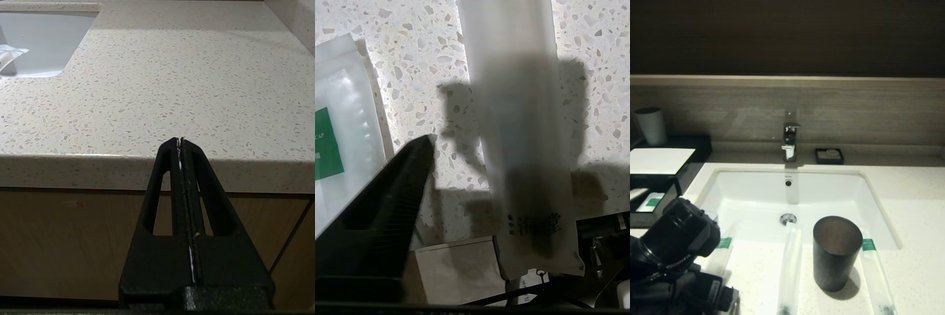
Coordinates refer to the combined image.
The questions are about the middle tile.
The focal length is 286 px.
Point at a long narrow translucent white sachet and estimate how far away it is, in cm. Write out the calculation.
Position in the image: (521, 144)
Edge pixels: (481, 144), (566, 130)
Span in the image = √((566 − 481)² + (144 − 130)²) = 86 px
Real span ≈ 3.7 cm
Distance from the camera = focal length × real span ÷ span in the image = 286 × 3.7 ÷ 86 = 12.3 cm
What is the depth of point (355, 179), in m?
0.119
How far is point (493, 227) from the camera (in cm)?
13.6
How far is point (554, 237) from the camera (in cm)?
12.1
